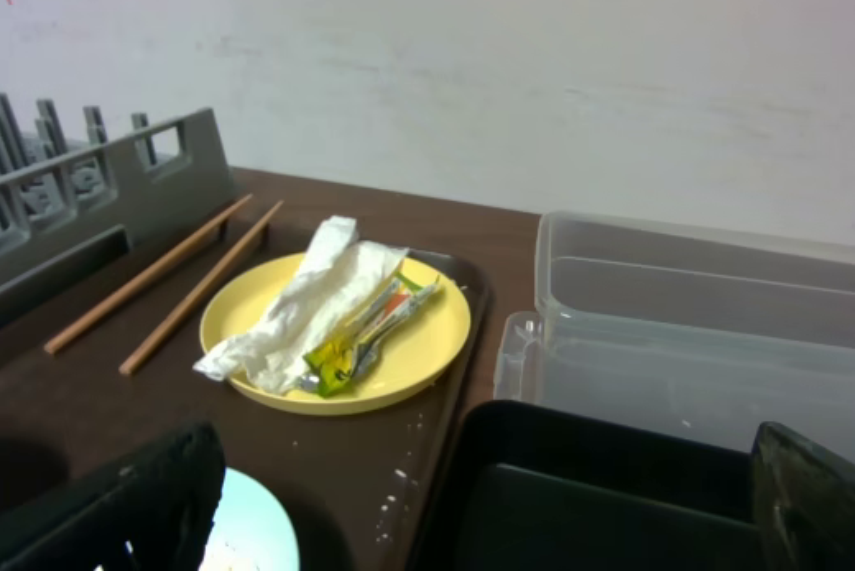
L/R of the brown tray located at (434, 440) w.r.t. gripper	left
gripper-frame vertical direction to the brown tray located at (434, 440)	down
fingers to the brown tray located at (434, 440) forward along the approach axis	170 mm
